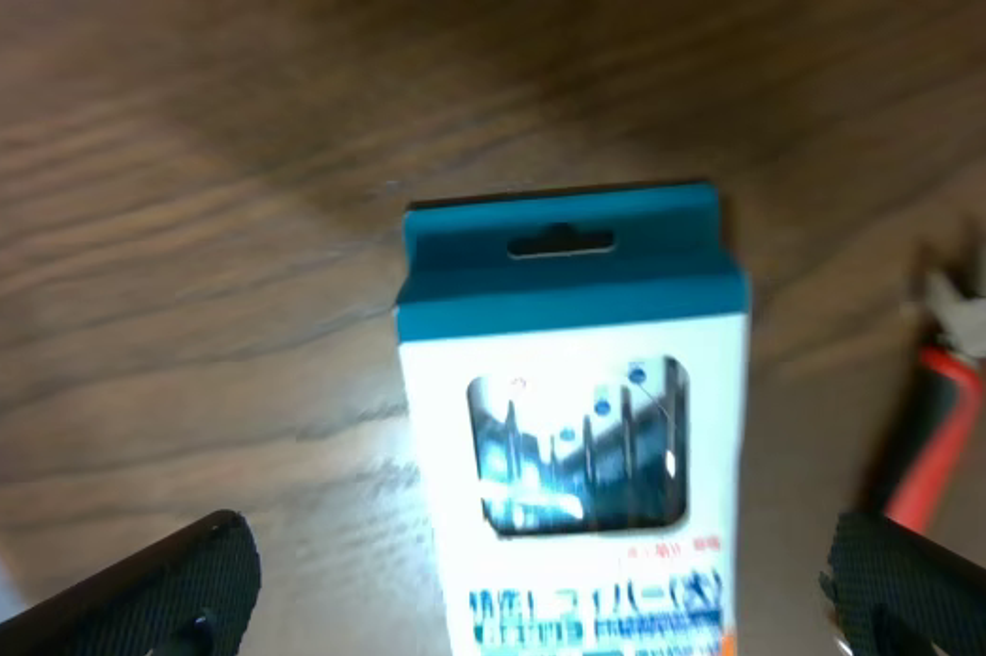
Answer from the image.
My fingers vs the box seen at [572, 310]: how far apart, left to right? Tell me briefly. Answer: From here, 8 mm to the right.
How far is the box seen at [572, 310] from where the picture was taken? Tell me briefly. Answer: Maybe 130 mm.
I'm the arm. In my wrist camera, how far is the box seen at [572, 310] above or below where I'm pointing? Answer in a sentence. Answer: Moving 22 mm up aligns it.
